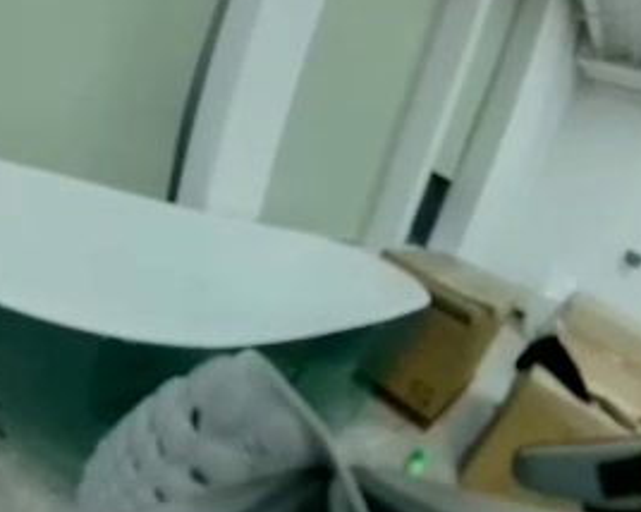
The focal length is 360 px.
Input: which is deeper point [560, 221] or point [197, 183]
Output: I'd go with point [560, 221].
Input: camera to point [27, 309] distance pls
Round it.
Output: Roughly 22 centimeters from the viewpoint.
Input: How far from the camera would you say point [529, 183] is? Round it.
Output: About 292 centimeters.
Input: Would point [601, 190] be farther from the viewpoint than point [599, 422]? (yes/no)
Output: Yes
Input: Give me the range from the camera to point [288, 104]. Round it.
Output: It's about 109 centimeters away.
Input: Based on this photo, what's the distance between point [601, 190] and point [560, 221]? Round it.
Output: Roughly 48 centimeters.
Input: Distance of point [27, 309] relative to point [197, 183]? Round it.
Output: roughly 90 centimeters
